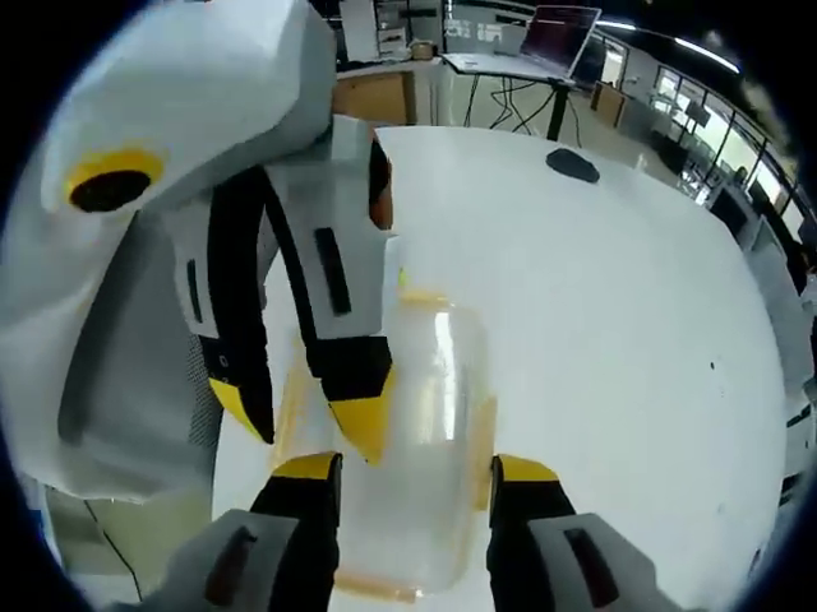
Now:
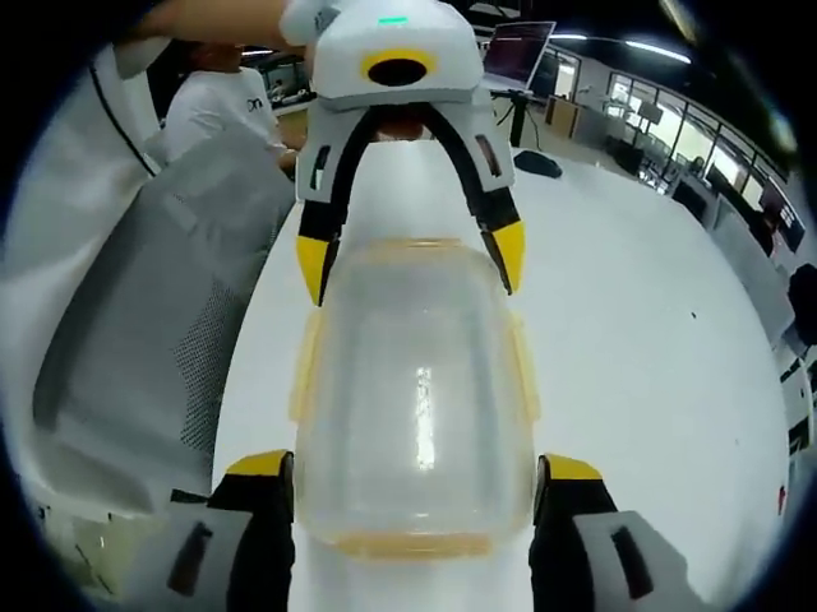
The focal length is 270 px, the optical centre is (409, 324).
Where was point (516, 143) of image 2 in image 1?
[554, 135]
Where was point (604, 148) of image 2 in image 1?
[649, 142]
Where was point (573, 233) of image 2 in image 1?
[600, 256]
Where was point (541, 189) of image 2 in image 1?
[573, 196]
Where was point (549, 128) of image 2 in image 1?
[594, 114]
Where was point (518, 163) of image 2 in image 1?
[551, 164]
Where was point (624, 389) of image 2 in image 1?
[613, 450]
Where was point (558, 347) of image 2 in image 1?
[551, 399]
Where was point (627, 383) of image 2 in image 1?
[618, 443]
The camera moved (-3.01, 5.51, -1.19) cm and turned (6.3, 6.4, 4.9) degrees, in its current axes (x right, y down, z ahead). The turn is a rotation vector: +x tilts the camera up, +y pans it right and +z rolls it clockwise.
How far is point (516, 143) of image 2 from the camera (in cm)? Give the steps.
Same point in image 1: (554, 135)
Lens distortion: too large to triangulate
Depth by eye ~ 70.0 cm
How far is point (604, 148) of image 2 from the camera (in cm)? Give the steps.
Same point in image 1: (649, 142)
Lens distortion: too large to triangulate
Depth by eye ~ 290.0 cm
